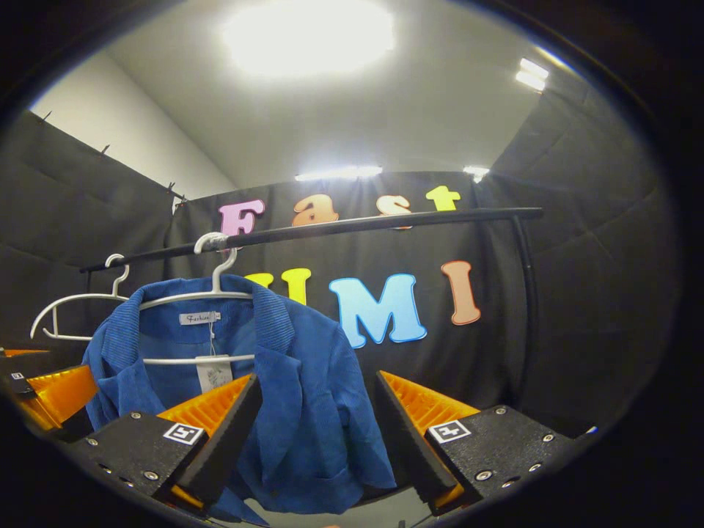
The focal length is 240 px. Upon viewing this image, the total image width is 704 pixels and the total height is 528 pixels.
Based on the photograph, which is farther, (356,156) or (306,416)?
(356,156)

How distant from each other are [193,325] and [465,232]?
1081 mm

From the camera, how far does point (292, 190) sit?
1.181 metres

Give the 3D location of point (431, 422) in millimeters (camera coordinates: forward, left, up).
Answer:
(81, -41, -82)

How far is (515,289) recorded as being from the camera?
81.9cm

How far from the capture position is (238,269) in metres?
1.017

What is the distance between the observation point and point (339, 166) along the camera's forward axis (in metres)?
2.484

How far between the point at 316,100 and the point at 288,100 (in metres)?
0.229

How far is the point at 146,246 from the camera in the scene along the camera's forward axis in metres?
0.888

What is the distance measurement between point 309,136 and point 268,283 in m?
1.761

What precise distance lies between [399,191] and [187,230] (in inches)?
46.96

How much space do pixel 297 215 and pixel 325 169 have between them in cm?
168.5

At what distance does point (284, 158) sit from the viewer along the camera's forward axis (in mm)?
2190

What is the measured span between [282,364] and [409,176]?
1.256 metres

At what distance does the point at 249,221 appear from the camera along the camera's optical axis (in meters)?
1.105

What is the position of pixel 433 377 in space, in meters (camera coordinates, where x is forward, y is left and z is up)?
(0.810, -0.344, -0.508)

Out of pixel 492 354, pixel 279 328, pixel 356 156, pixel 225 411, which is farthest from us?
pixel 356 156

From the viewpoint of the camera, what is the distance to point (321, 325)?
0.332 m

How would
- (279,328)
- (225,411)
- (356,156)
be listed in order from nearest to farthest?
(225,411) < (279,328) < (356,156)

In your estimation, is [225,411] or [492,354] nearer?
[225,411]

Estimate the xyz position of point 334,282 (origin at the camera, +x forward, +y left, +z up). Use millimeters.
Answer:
(934, 68, -85)

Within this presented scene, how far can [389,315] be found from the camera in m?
0.874
